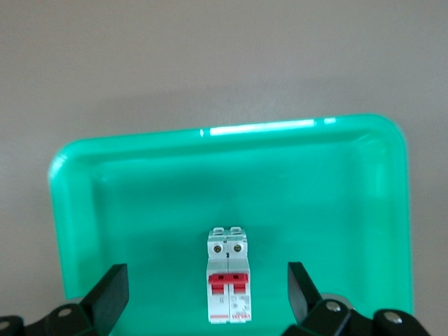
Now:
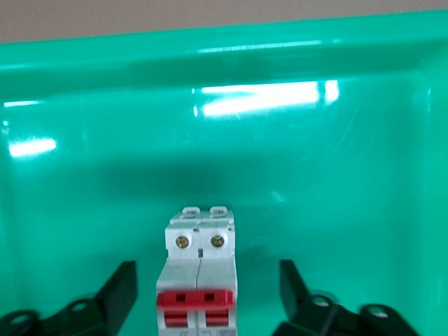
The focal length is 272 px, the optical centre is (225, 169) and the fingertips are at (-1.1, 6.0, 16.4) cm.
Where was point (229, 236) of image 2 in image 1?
[244, 245]
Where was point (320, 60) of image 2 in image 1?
[296, 138]
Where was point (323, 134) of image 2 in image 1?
[300, 180]
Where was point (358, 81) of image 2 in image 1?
[320, 148]
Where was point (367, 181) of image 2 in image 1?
[329, 209]
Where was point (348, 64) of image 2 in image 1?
[312, 140]
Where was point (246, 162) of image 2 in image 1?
[252, 198]
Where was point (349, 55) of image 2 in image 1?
[312, 136]
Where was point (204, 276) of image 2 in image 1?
[231, 267]
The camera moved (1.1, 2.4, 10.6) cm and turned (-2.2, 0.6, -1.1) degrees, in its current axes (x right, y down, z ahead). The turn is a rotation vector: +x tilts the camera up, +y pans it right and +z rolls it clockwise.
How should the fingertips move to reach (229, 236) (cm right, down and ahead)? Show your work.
Match in image 1: (244, 245)
Lens distortion: small, but there's too little parallax to triangulate reliably
Estimated depth: about 14.4 cm
Right of the camera = (x - centre x) * depth / focal length = (229 - 225) * 14.4 / 272 = 0.2 cm
Down from the camera = (y - centre y) * depth / focal length = (236 - 169) * 14.4 / 272 = 3.5 cm
From the fingertips = (right, down, depth) - fingertips = (0.2, 3.5, 14.4) - (-1.1, 6.0, 16.4) = (1.3, -2.5, -2.0) cm
Is that point where the fingertips would close? no
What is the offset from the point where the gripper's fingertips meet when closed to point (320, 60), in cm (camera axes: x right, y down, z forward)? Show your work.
Match in image 1: (296, 138)
Lens distortion: small
Without the rotation = (296, 138) rotated by (2.2, -0.6, 1.1) degrees = (294, 129)
Parallax in y = 129 - 60 = 69 px
Pixels from centre = 129 - 169 = -40 px
Depth = (focal length * move down - pixels from centre * move ahead) / parallax = (272 * 2.4 - (-40) * 10.6) / 69 = (652.8 - (-424)) / 69 = 1076.8 / 69 = 15.6 cm
Right of the camera = (x - centre x) * depth / focal length = (320 - 225) * 15.6 / 272 = 5.4 cm
Down from the camera = (y - centre y) * depth / focal length = (60 - 169) * 15.6 / 272 = -6.3 cm
From the fingertips = (right, down, depth) - fingertips = (5.4, -6.3, 15.6) - (-1.1, 6.0, 16.4) = (6.5, -12.3, -0.8) cm
Is that point where the fingertips would close? no
